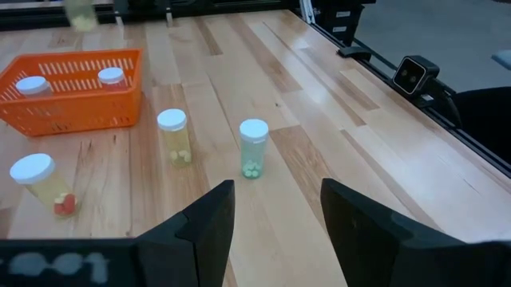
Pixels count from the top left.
> Which direction of camera yaw, right or left, would bring the orange basket located at [82, 108] closer to the middle of the image?
left
> For the slowest grab of the pill bottle located at [34, 174], should the gripper parked at the right or left edge of the picture be used?
right
